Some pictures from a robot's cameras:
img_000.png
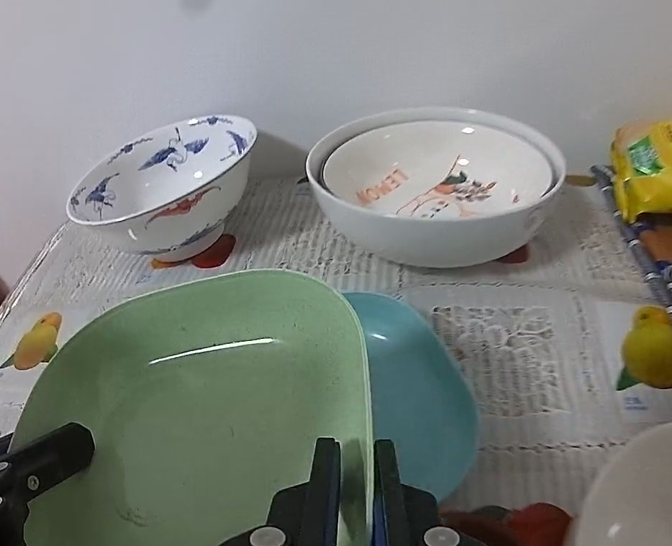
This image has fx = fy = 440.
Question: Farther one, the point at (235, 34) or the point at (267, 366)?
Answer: The point at (235, 34).

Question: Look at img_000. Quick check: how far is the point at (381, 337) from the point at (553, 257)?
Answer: 16.1 centimeters.

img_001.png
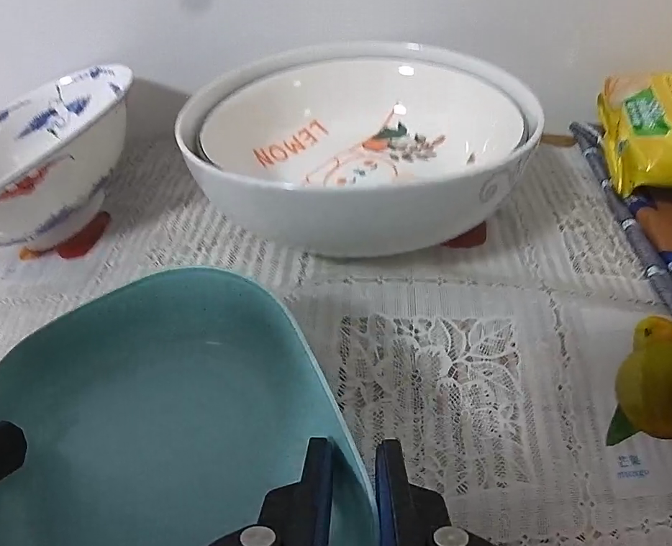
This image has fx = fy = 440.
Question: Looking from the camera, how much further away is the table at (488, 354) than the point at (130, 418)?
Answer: 3.4 centimeters.

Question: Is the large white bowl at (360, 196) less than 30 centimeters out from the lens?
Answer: Yes.

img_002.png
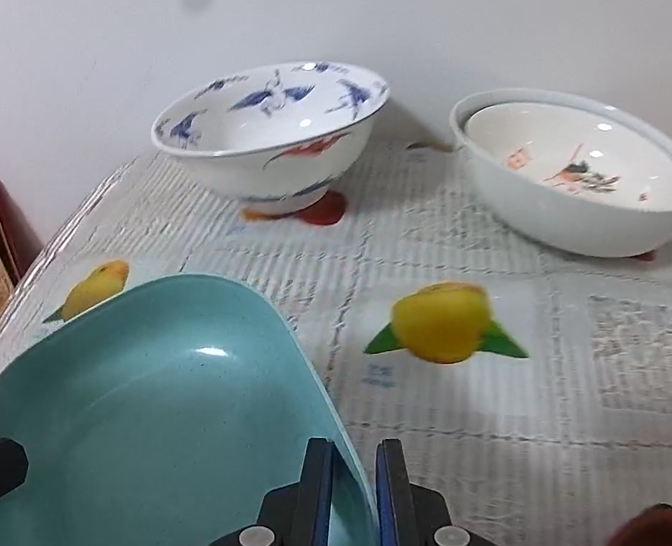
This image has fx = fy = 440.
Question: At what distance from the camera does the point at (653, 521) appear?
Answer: 12.2 centimeters.

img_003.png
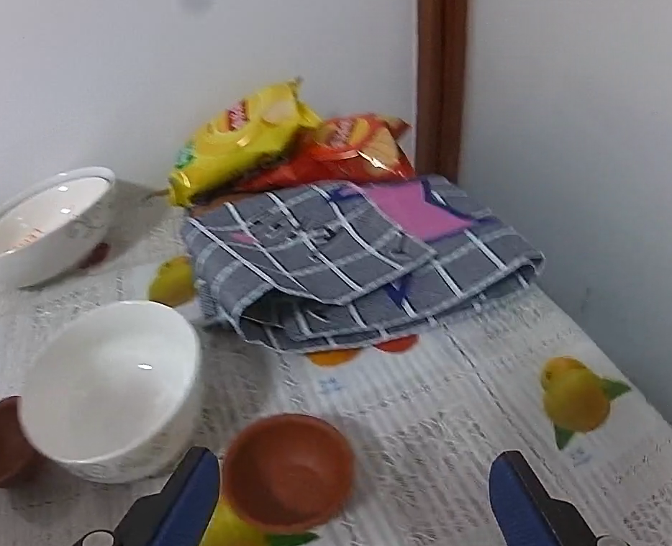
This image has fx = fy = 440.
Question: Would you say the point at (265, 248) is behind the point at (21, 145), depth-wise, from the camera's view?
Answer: No.

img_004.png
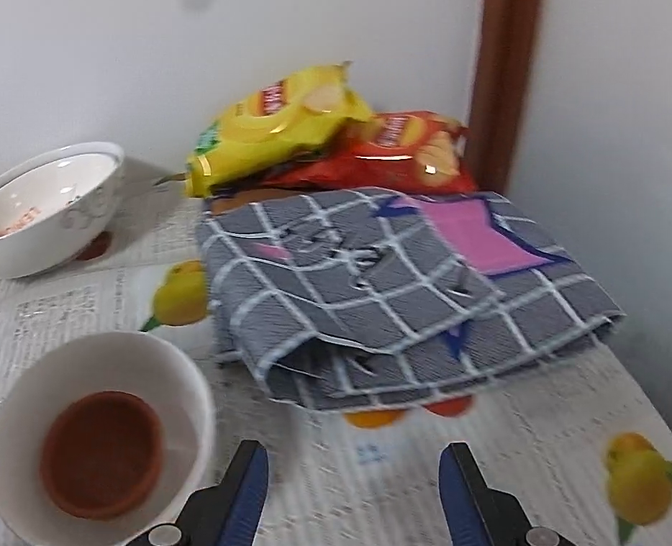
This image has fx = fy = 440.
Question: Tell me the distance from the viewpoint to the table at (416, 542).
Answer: 18.7 centimeters.

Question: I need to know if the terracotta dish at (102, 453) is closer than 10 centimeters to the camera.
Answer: No.

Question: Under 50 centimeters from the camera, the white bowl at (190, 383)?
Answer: Yes.

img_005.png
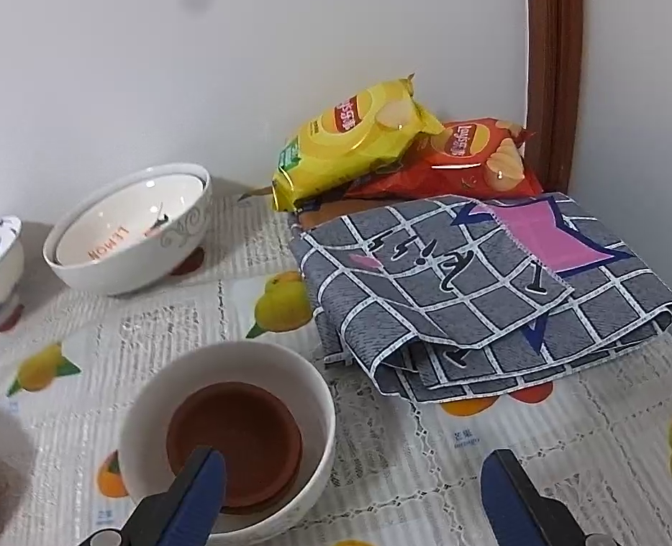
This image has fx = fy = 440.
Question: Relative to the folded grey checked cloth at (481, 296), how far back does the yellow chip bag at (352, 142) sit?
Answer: 10.9 centimeters.

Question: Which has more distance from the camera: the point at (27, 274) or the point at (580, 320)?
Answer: The point at (27, 274).

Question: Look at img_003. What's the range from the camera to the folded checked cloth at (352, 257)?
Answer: 36.1 centimeters.

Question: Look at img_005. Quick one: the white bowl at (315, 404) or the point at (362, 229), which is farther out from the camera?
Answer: The point at (362, 229).

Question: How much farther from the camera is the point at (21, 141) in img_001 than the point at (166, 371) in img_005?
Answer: 5.1 centimeters.

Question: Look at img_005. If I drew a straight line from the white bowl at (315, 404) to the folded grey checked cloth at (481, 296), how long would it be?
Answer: 15.2 centimeters.

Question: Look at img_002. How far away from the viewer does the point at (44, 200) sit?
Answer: 54.9 centimeters.

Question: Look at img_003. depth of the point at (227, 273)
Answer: 29.6 centimeters.

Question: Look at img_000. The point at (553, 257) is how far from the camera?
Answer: 31.5 centimeters.

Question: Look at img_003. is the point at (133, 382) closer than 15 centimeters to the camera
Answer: No.

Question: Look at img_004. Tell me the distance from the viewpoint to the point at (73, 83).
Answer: 40.3 centimeters.

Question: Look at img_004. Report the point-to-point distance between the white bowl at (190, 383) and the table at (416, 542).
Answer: 13.6 centimeters.

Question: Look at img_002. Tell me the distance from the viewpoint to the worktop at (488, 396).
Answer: 20.8 centimeters.

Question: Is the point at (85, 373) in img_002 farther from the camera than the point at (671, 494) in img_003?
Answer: No.

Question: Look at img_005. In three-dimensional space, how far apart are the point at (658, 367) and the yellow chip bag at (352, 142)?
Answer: 33.6 centimeters.

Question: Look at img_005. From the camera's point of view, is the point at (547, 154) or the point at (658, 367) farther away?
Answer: The point at (547, 154).

